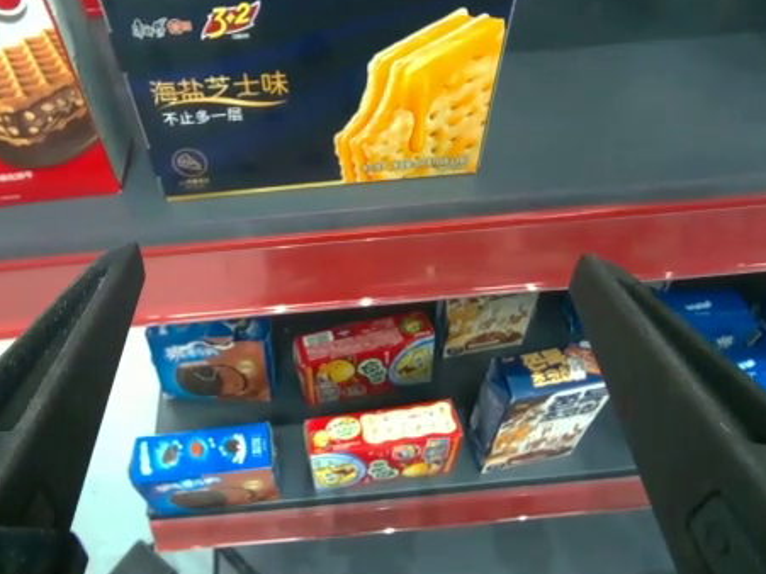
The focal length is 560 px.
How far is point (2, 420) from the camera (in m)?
0.084
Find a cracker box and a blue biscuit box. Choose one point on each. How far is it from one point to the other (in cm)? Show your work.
Cracker box: pixel (393, 444), depth: about 52.4 cm
Blue biscuit box: pixel (201, 469), depth: about 49.3 cm
Difference across the image: about 17.3 cm
Depth difference = 52.4 - 49.3 = 3.1 cm
Distance = sqrt(difference across the image^2 + depth difference^2) = sqrt(17.3^2 + 3.1^2) = 17.6 cm
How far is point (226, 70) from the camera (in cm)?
21.9
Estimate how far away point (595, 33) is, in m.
0.360
